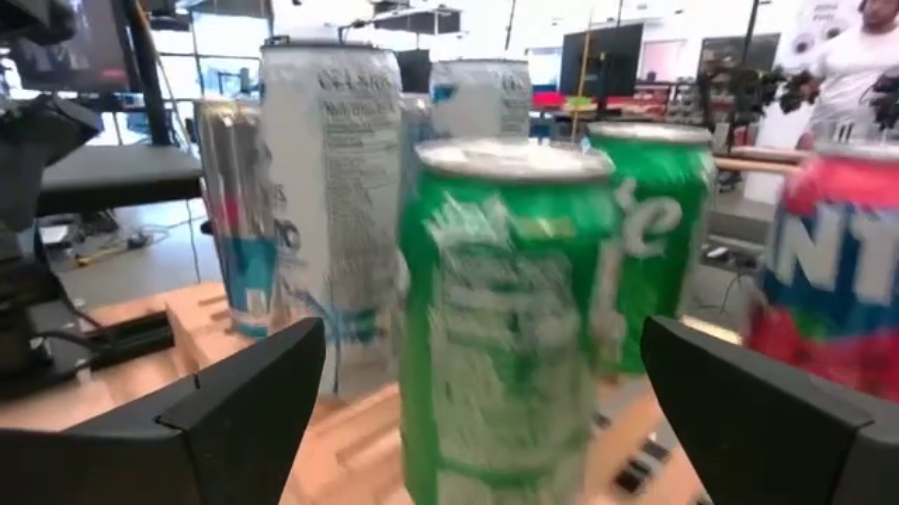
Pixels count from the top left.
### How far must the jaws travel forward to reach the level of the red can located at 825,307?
~0.047 m

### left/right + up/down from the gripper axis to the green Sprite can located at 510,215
0.005 m right, 0.026 m up

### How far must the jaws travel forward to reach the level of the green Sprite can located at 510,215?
~0.011 m

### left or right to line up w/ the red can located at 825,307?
Right

